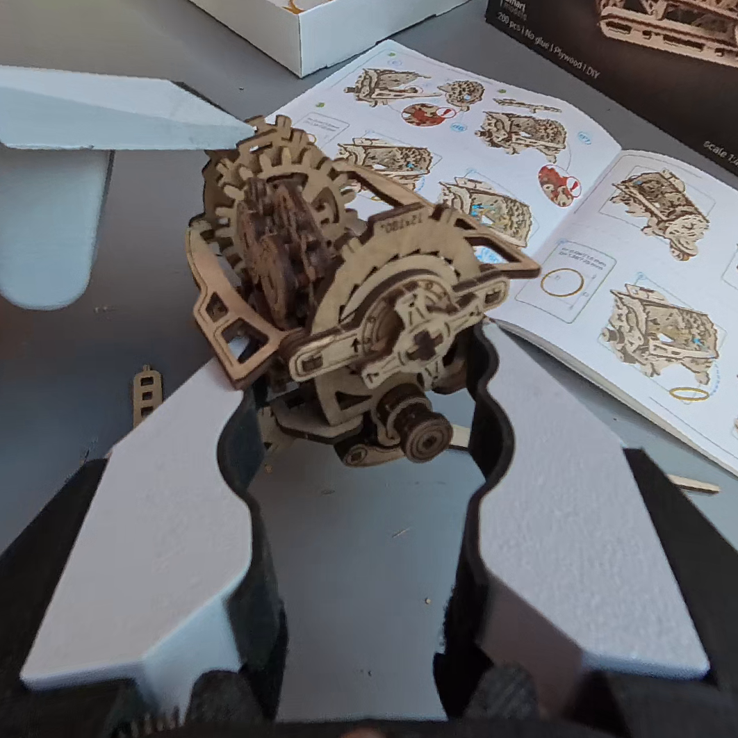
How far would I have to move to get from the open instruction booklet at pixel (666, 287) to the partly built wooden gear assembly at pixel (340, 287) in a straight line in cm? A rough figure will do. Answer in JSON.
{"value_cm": 18}
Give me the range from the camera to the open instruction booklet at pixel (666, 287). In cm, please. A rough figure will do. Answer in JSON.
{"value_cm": 24}
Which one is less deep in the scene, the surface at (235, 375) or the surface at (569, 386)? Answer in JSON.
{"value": "surface at (235, 375)"}
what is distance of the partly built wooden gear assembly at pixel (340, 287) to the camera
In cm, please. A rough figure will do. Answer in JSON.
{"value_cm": 11}
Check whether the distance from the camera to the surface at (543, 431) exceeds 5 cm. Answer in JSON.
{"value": true}
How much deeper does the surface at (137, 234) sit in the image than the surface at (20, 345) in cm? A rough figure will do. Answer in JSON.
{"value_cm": 3}
